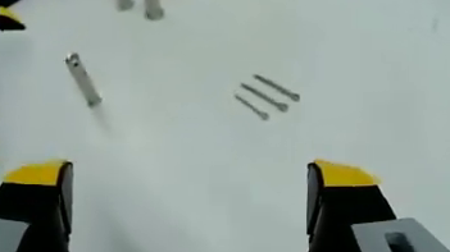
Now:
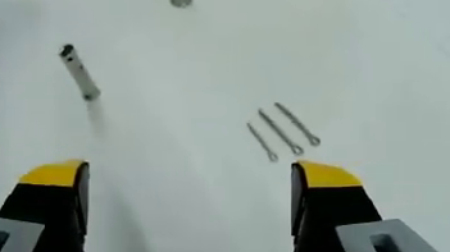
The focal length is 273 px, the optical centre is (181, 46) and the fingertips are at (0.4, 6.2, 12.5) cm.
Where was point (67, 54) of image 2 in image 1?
[72, 60]
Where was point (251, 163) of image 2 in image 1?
[244, 126]
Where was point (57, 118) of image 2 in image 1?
[65, 127]
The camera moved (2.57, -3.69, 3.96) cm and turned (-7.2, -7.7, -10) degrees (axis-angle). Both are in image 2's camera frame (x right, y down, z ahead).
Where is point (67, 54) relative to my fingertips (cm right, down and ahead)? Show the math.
Same point in image 1: (72, 60)
Lens distortion: small
Corrected for the turn = (72, 60) rotated by (7.2, 7.7, 10) degrees = (114, 11)
Shift in x = 114 - 67 = 47 px
Pixels from centre = 114 - 181 = -67 px
Depth = (focal length * move right - pixels from centre * move ahead) / shift = (273 * 2.57 - (-67) * 3.96) / 47 = (701.61 - (-265.32)) / 47 = 966.93 / 47 = 20.6 cm
Right of the camera ~ -9.2 cm
Down from the camera ~ 0.6 cm
From the fingertips = (right, down, depth) - fingertips = (-9.2, 0.6, 20.6) - (0.4, 6.2, 12.5) = (-9.6, -5.6, 8.1) cm
Would closing now pinch that exact spot? no
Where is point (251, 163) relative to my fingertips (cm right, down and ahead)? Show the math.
Same point in image 1: (244, 126)
Lens distortion: too large to triangulate
Depth ~ 19.1 cm
Right of the camera ~ 5.4 cm
Down from the camera ~ 9.0 cm
From the fingertips = (right, down, depth) - fingertips = (5.4, 9.0, 19.1) - (0.4, 6.2, 12.5) = (5.0, 2.8, 6.6) cm
Would closing now pinch that exact spot? no
